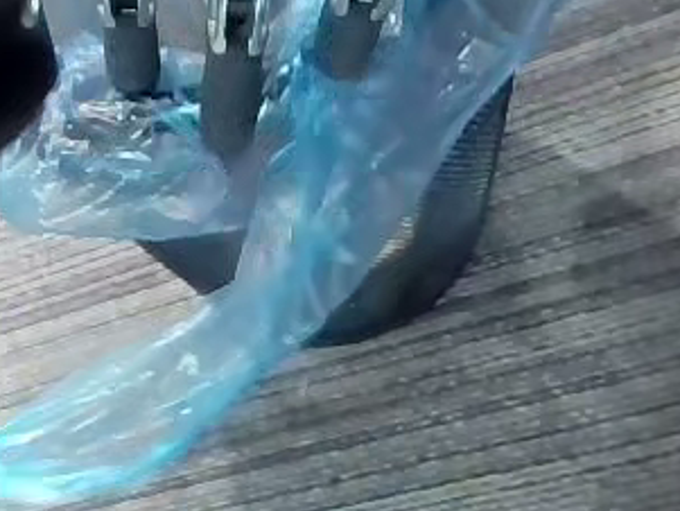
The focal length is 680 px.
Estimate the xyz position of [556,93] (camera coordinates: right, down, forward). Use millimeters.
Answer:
(127, -100, 460)

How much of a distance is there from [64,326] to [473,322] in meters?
0.268

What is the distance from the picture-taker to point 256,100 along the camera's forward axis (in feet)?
0.595

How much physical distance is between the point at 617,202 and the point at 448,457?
172mm

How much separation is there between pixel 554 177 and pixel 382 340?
0.138 m

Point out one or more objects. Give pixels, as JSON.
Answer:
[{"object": "small bin", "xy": [430, 236]}]

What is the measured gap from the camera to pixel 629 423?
1.310 ft

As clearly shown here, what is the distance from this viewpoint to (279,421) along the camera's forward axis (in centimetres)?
41.4

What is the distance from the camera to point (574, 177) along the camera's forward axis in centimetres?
44.1

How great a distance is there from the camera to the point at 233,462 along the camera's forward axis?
0.409 m

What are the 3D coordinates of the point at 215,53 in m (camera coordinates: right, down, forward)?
(-0.030, -0.049, 0.162)

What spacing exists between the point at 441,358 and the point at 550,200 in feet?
0.368

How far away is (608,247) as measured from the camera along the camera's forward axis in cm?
42.6

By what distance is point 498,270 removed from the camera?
0.424 m

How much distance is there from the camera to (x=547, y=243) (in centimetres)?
42.8
